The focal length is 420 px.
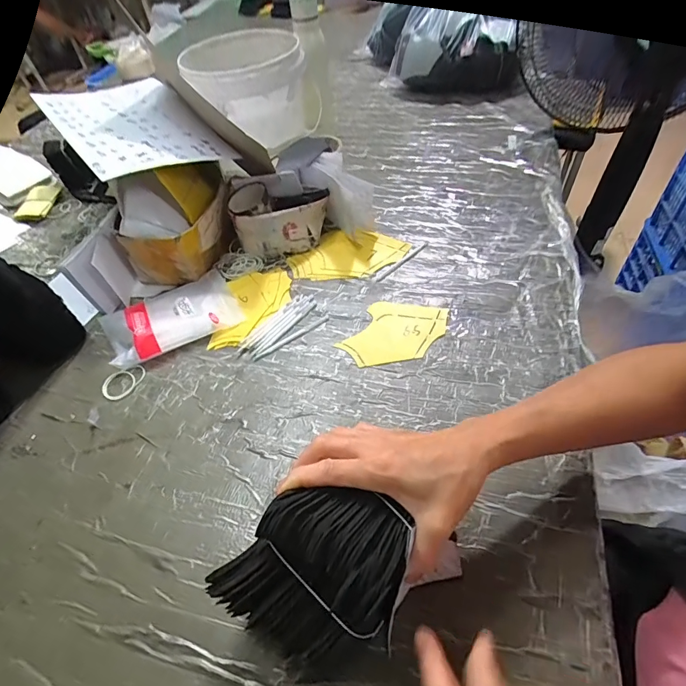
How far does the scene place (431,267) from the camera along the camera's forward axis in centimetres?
60.0

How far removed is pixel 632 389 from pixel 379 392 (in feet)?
0.79

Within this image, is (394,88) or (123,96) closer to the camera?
(123,96)

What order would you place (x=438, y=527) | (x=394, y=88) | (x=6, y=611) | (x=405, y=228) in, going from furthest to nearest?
(x=394, y=88)
(x=405, y=228)
(x=6, y=611)
(x=438, y=527)

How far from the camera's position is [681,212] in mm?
1150

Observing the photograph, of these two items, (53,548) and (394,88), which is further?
(394,88)

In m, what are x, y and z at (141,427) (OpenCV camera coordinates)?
(-0.231, 0.097, 0.482)

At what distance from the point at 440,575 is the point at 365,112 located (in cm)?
92.1

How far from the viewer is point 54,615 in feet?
1.19

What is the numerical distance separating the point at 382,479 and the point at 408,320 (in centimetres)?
27.6

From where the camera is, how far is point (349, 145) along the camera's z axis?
836 millimetres

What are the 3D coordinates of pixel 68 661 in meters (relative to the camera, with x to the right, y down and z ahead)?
(-0.224, 0.259, 0.342)

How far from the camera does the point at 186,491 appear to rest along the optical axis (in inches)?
16.82

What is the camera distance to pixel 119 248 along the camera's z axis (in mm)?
596

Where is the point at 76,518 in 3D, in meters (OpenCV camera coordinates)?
(-0.267, 0.175, 0.420)

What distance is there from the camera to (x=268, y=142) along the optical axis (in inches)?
29.03

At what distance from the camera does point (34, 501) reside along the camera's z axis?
1.427 ft

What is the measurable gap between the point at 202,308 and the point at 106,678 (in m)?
0.39

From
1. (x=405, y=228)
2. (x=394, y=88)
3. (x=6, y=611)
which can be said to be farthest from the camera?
(x=394, y=88)

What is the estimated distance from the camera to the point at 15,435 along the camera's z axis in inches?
19.19

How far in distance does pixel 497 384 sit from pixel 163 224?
48.7 cm

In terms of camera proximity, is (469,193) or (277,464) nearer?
(277,464)

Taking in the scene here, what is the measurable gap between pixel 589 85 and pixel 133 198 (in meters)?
0.77
